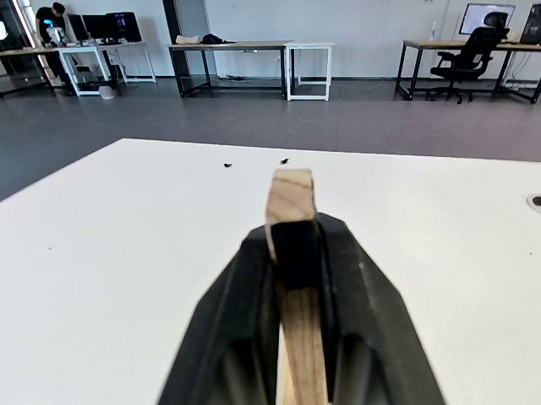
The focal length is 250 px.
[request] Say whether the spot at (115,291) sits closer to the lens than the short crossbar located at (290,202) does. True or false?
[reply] False
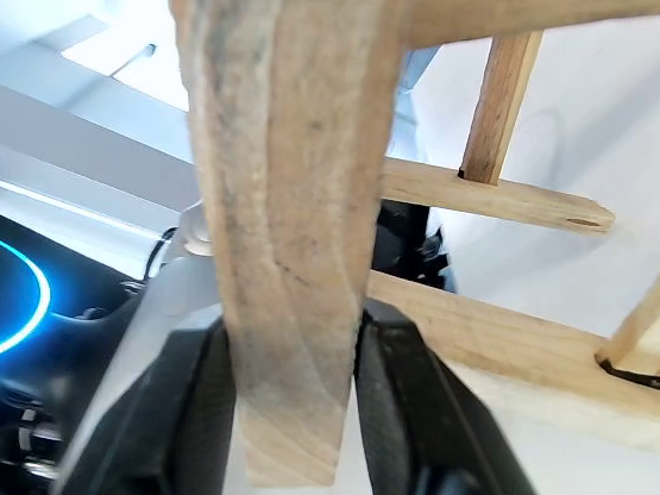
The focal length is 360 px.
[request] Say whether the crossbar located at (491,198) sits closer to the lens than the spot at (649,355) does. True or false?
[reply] False
